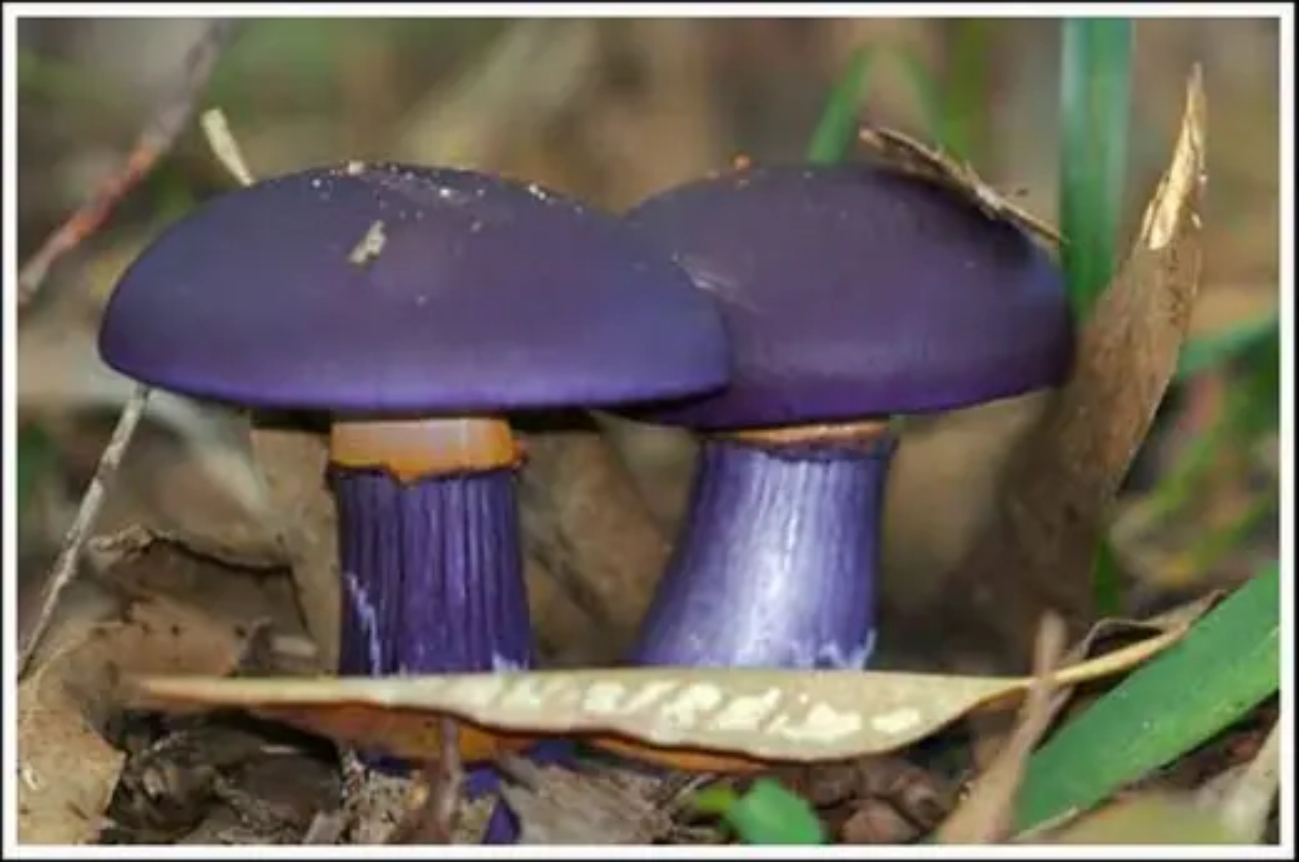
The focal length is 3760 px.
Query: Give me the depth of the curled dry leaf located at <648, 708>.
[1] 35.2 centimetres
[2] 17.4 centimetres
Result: [1]
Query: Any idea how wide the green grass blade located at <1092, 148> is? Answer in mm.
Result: 7 millimetres
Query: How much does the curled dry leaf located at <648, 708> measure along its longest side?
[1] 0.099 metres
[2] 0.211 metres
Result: [1]
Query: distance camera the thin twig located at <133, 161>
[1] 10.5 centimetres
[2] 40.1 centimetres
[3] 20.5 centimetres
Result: [2]
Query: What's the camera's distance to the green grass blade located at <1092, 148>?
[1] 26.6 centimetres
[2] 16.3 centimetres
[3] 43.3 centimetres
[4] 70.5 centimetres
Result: [3]
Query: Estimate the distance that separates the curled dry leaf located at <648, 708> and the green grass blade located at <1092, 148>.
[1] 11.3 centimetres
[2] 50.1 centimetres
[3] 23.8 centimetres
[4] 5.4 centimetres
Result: [1]
